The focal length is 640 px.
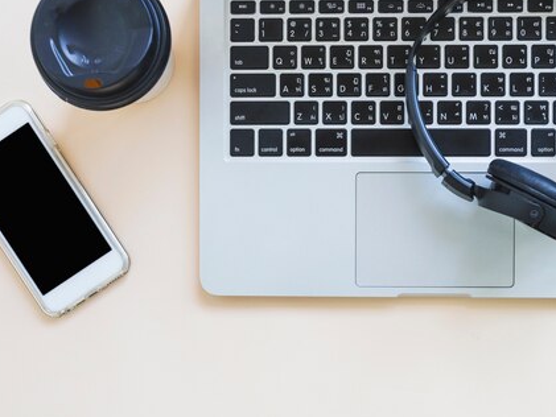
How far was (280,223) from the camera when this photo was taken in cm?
56

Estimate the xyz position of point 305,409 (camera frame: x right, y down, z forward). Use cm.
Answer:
(2, 18, 57)

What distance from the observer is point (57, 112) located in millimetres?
598

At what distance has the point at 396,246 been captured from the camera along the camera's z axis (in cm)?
55

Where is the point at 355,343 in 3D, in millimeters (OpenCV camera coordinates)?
(70, 121, 571)

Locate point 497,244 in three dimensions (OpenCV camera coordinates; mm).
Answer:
(188, 31, 543)

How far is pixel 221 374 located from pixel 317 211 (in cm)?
17

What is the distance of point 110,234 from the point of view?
1.91 feet

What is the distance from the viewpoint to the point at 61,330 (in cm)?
59

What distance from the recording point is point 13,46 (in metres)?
0.61

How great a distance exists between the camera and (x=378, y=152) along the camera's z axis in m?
0.55

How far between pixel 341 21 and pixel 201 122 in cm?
15

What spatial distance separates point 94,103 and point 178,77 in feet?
0.29

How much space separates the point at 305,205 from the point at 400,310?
13 centimetres

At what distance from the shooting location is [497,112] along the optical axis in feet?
1.77

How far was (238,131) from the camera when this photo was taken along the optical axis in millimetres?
555

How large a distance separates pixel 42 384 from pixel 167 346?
0.40ft

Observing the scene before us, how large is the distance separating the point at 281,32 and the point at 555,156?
26 centimetres
